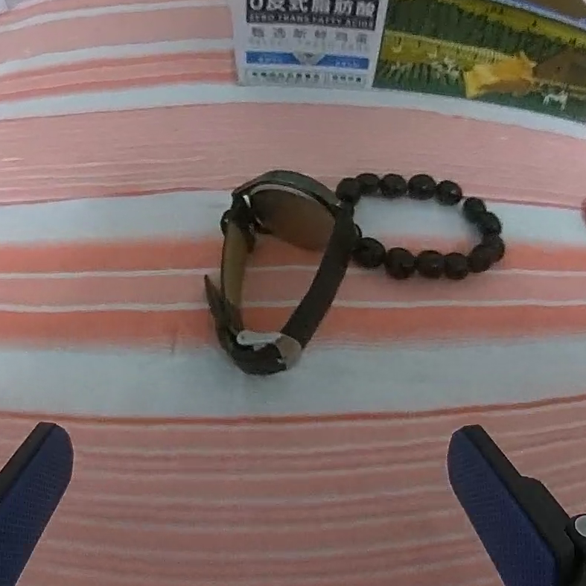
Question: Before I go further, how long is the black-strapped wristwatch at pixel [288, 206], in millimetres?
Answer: 68 millimetres

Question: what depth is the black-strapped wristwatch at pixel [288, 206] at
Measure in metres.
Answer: 0.165 metres

